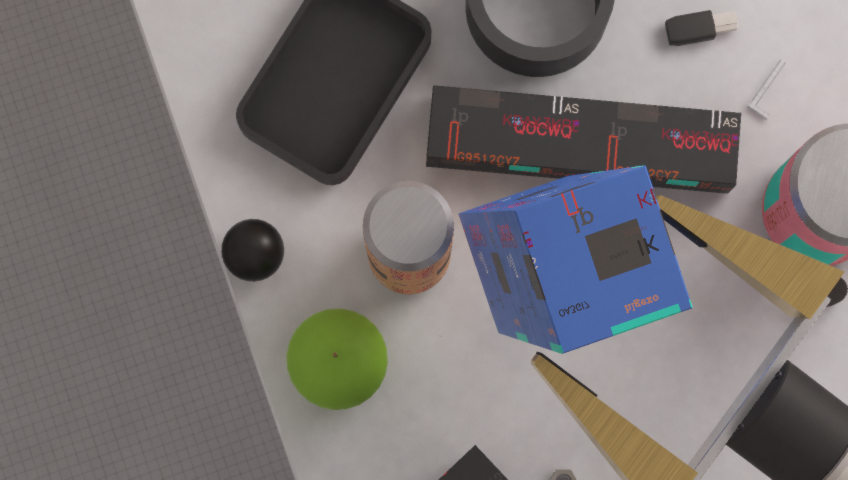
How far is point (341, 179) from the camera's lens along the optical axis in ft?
4.387

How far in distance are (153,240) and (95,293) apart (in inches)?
3.26

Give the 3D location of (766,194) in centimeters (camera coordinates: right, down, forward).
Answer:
(21.8, -2.9, 133.0)

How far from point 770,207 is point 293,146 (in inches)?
12.05

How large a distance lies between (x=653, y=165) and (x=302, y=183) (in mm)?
225

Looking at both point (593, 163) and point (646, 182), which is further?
point (593, 163)

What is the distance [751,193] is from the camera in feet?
4.426

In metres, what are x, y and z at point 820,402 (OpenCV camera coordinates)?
(0.208, 0.085, 1.100)

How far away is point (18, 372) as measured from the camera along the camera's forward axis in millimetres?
2204

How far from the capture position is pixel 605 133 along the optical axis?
131.7 centimetres

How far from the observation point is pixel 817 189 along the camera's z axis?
1.238 meters

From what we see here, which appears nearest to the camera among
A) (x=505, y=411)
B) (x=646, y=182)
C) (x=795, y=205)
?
(x=646, y=182)

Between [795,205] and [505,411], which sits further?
[505,411]

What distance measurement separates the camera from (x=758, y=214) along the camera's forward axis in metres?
1.347

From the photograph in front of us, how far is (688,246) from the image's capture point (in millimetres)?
1345

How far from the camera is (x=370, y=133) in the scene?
1333 mm

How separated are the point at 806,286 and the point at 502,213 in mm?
179
